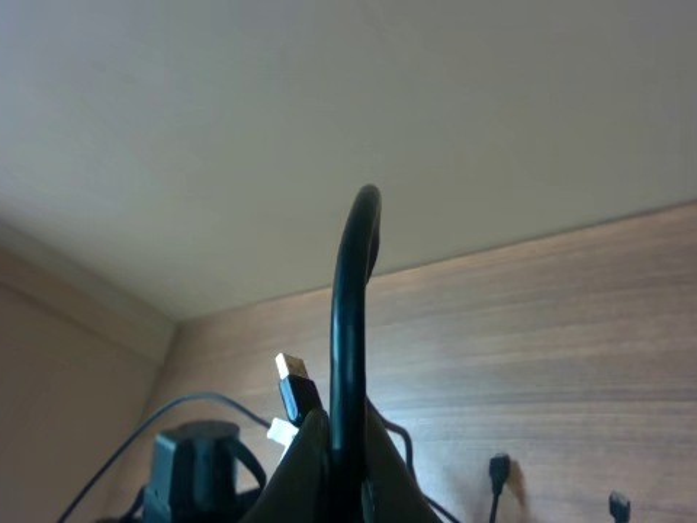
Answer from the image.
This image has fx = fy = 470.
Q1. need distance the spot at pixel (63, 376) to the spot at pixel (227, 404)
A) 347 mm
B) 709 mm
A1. A)

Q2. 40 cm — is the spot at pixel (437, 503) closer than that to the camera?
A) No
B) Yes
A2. A)

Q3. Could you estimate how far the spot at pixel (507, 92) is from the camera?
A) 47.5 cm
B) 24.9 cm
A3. A)

